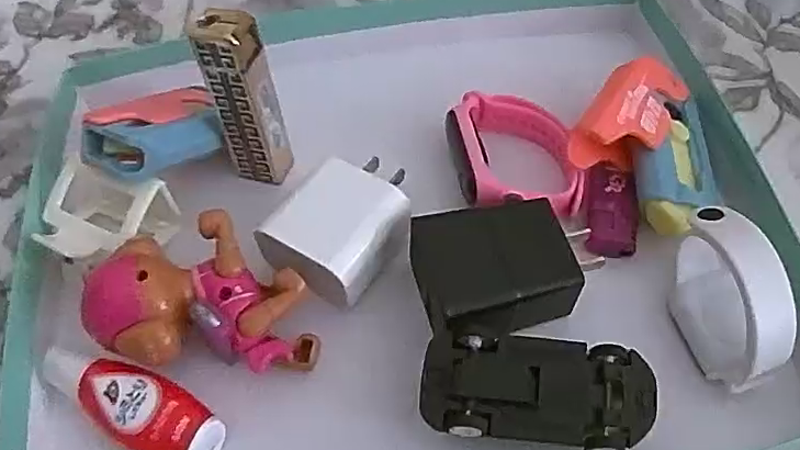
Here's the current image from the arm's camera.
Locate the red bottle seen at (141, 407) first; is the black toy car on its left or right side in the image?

right

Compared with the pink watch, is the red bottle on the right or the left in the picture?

left

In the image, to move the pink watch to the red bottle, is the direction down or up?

down

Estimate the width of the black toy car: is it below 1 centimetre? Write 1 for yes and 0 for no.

0

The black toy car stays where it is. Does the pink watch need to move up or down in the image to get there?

down

